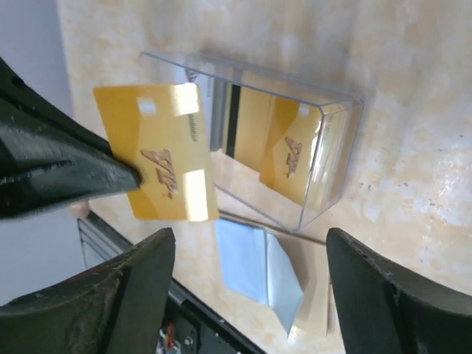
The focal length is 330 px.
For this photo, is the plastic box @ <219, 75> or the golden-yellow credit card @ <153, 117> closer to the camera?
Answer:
the golden-yellow credit card
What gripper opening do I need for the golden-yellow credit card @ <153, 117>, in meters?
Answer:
0.050 meters
